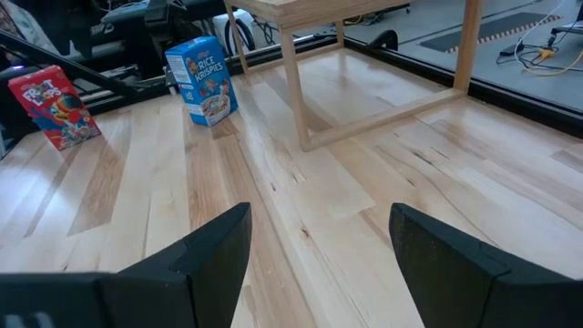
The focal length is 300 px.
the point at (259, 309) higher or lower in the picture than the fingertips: lower
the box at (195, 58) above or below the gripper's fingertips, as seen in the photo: above
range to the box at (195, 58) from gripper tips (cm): 40.3
